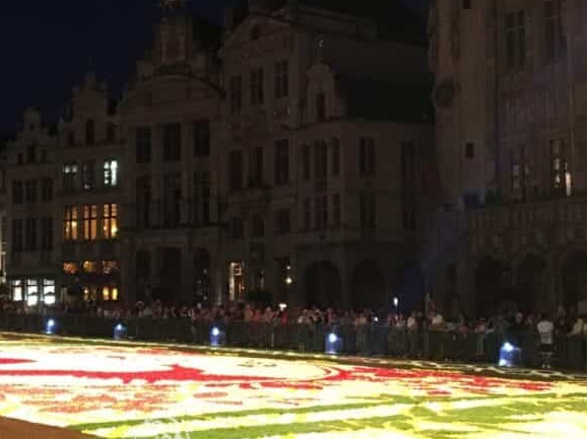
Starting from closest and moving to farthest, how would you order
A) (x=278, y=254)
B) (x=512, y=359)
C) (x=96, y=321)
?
(x=512, y=359), (x=96, y=321), (x=278, y=254)

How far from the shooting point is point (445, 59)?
48.8 meters

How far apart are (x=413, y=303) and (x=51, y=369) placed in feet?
107

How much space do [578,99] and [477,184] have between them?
19.0 ft

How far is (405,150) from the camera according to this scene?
5696cm

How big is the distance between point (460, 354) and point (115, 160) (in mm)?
46048

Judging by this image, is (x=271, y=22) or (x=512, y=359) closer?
(x=512, y=359)

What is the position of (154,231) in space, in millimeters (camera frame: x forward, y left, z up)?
(65610, 8743, -767)

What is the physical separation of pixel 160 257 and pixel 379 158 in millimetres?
17172

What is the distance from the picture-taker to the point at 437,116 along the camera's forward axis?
49.4 meters

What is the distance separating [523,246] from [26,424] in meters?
32.3

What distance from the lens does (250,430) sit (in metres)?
13.5

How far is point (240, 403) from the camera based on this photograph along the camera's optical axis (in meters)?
17.2

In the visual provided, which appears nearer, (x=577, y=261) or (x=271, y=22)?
(x=577, y=261)

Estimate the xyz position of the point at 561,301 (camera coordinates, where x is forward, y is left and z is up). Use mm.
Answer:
(42845, -10478, -3265)

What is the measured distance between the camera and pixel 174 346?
36.4 m

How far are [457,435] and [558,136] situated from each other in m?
32.6

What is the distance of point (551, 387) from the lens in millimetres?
21306

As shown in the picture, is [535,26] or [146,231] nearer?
[535,26]

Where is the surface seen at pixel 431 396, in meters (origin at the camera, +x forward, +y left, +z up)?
(18.74, -2.39, -3.12)

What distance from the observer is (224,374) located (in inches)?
929

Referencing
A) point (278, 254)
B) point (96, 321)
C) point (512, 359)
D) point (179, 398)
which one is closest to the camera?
point (179, 398)

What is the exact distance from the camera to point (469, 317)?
145ft
